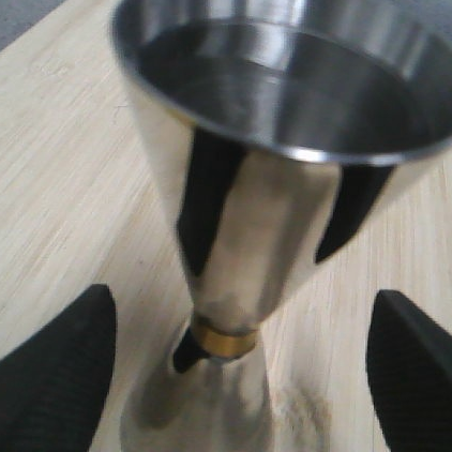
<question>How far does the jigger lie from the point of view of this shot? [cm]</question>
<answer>9 cm</answer>
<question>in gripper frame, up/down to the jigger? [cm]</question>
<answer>up by 5 cm</answer>
